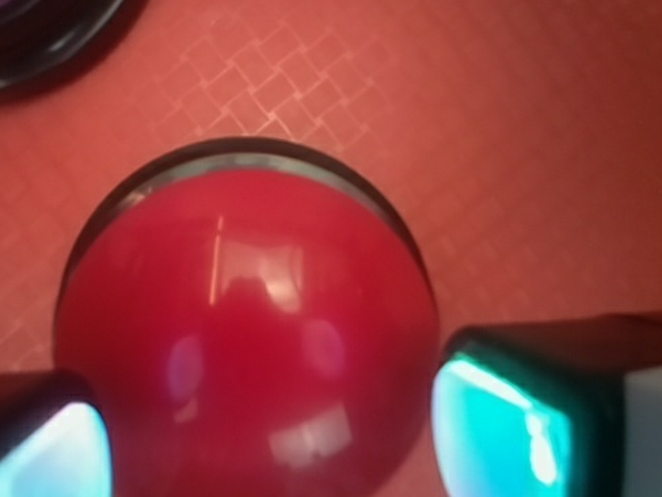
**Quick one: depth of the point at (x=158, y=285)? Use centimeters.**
Roughly 7.5 centimeters from the viewpoint.

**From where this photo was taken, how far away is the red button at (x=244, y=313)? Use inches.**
3.1 inches, roughly.

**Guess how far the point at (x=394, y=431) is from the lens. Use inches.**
The point at (x=394, y=431) sits about 3.4 inches away.

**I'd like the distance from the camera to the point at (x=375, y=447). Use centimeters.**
8.5 centimeters or so.

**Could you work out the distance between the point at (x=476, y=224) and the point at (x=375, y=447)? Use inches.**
That's roughly 2.5 inches.

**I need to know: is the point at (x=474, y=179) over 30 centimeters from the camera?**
no

